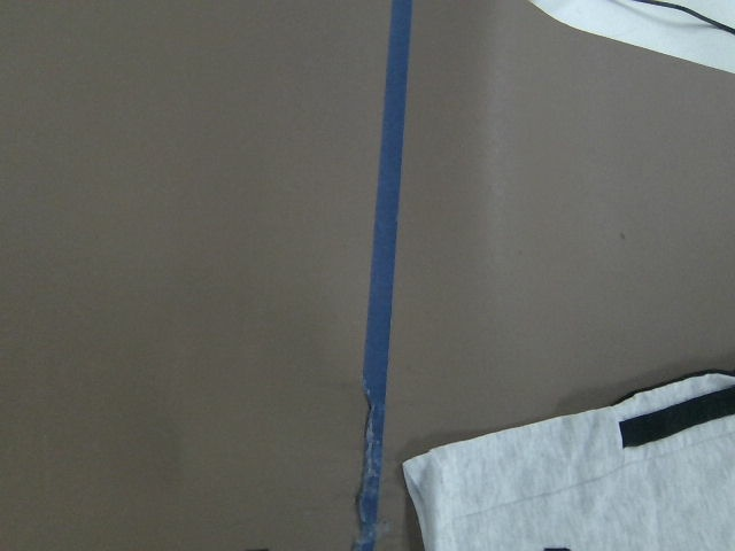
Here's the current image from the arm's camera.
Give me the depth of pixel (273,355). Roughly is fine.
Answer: 21 centimetres
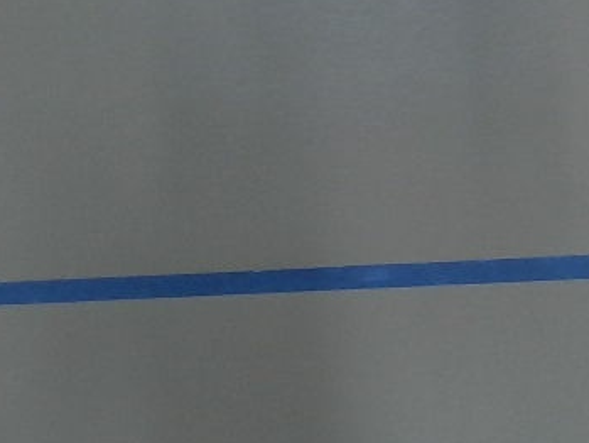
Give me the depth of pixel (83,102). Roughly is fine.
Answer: 35 centimetres
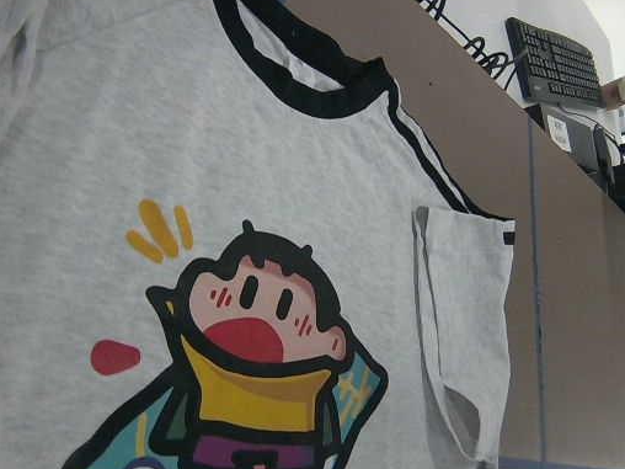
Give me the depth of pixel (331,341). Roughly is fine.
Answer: 36 centimetres
